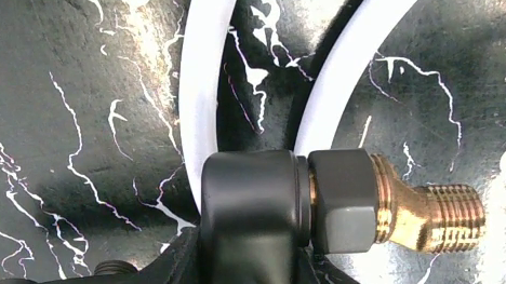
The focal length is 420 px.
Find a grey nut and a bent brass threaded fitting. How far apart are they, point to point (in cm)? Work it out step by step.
Grey nut: pixel (344, 226), depth ≈ 10.4 cm
Bent brass threaded fitting: pixel (426, 218), depth ≈ 11.4 cm
Gap in the image plane ≈ 2.5 cm
Depth gap = 11.4 - 10.4 = 1.0 cm
Straight-line distance = √(gap in the image plane² + depth gap²) = √(2.5² + 1.0²) = 2.7 cm
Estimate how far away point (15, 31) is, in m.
0.147
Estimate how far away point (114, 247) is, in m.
0.207
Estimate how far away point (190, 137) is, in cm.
16.3
